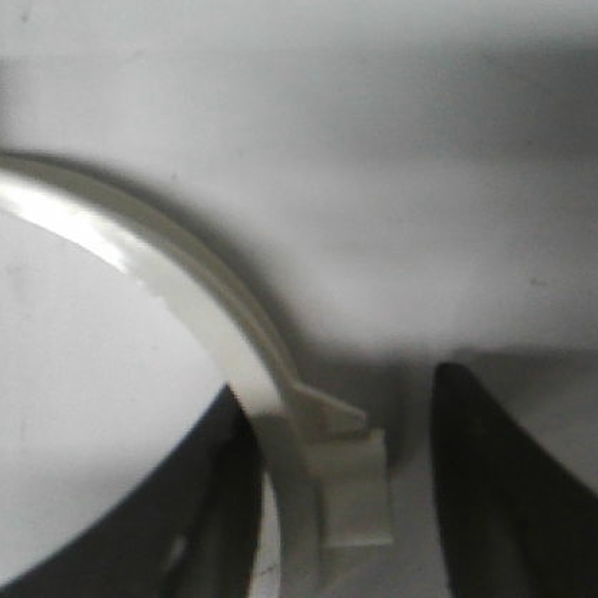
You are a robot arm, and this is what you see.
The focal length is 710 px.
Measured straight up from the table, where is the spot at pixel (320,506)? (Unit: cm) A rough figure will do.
2 centimetres.
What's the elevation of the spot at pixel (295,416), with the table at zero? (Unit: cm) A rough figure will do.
2 centimetres.
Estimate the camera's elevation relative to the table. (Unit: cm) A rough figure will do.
12 centimetres.
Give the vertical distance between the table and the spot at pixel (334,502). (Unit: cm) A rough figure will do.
2 centimetres.
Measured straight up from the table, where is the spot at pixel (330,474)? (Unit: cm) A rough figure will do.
2 centimetres.
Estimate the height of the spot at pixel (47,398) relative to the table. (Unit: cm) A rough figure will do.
0 centimetres.
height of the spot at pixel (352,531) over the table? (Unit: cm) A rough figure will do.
2 centimetres.
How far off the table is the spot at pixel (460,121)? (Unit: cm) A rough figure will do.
0 centimetres.
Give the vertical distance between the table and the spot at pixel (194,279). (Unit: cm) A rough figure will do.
2 centimetres.
